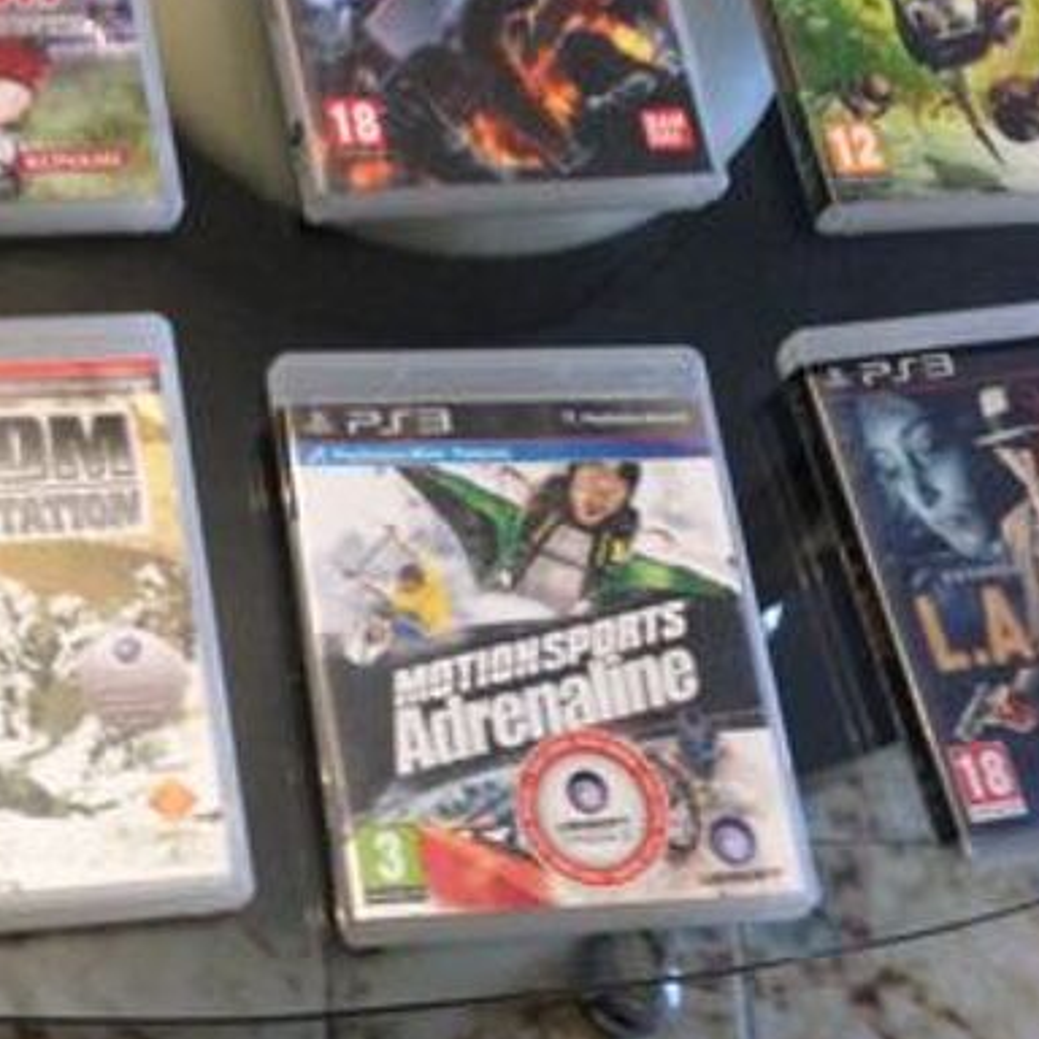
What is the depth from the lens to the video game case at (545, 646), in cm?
74.3
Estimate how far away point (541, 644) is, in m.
0.736
